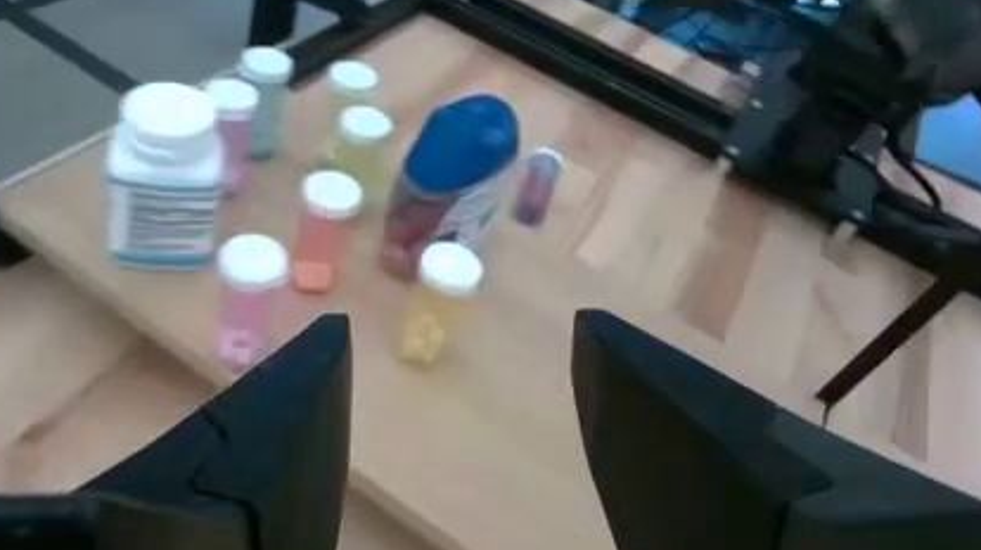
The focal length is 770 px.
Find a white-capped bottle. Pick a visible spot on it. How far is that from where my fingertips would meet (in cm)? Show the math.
Where the fingertips would meet: at (462, 347), depth ≈ 11.0 cm
White-capped bottle: at (164, 160), depth ≈ 32.4 cm
Ahead = object depth - fingertip depth = 32.4 - 11.0 = 21.4 cm
Right of the fingertips ≈ -10.6 cm
Down from the fingertips ≈ -4.2 cm
Straight-line distance = √(ahead² + right² + down²) = √(21.4² + (-10.6)² + (-4.2)²) = 24.2 cm
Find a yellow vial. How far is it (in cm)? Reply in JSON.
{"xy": [444, 292], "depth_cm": 32.5}
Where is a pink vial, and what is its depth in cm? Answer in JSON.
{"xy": [238, 124], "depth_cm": 38.3}
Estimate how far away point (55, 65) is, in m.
1.920
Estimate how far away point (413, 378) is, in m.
0.358
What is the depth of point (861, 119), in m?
0.598
